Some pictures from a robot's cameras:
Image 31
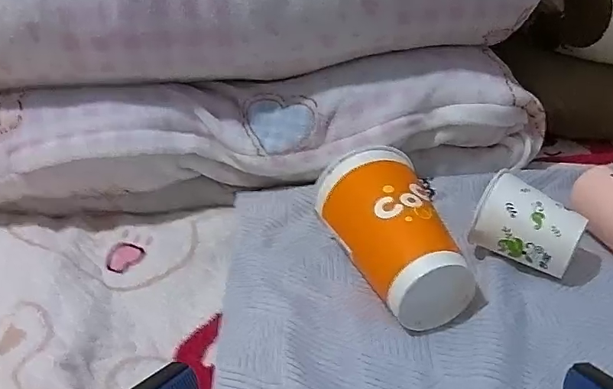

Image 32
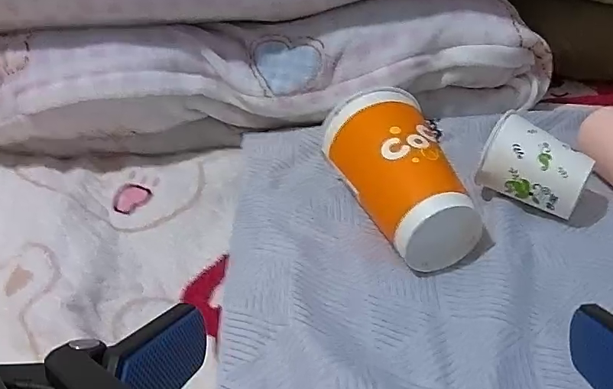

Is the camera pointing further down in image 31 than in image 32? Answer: no
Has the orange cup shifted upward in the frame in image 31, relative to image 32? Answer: no
